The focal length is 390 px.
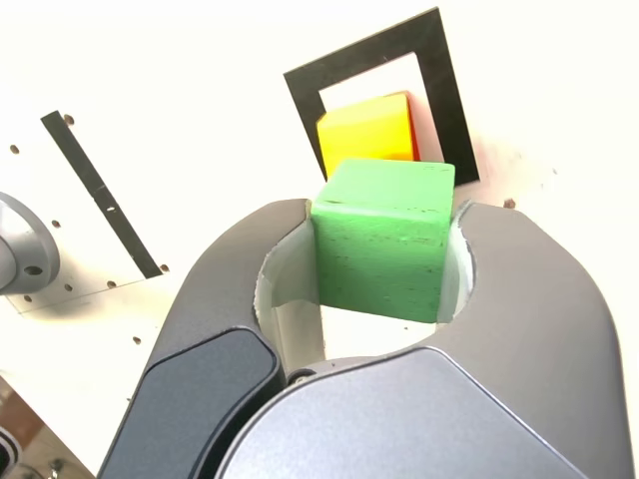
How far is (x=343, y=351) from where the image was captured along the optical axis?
1.132 feet

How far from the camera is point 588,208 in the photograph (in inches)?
9.79

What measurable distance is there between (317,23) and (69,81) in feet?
0.602

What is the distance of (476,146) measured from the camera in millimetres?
244

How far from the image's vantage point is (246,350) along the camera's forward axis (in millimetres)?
70

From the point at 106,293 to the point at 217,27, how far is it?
262mm

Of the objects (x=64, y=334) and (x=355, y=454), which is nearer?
(x=355, y=454)

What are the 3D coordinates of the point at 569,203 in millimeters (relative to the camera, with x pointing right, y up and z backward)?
(163, 24, -249)

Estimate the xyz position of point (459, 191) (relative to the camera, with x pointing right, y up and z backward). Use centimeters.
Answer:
(9.6, 3.3, -25.9)

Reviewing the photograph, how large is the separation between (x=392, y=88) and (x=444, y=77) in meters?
0.031

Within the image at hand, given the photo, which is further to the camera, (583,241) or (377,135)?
(583,241)

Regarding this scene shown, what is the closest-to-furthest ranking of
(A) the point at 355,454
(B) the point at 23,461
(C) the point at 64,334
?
(A) the point at 355,454 < (C) the point at 64,334 < (B) the point at 23,461

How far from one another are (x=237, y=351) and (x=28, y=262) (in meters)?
0.364

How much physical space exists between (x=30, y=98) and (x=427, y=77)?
285 mm

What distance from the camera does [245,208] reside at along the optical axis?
29.6 cm

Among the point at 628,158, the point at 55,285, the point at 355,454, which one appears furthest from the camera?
the point at 55,285

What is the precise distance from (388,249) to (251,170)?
7.55 inches

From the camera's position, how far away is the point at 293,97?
0.826 feet

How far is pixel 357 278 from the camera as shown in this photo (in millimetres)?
116

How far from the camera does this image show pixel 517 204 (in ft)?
0.840

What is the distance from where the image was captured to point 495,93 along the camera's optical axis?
22.8 centimetres

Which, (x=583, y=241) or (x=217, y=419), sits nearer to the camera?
(x=217, y=419)

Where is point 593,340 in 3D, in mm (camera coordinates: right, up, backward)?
(45, -16, -62)
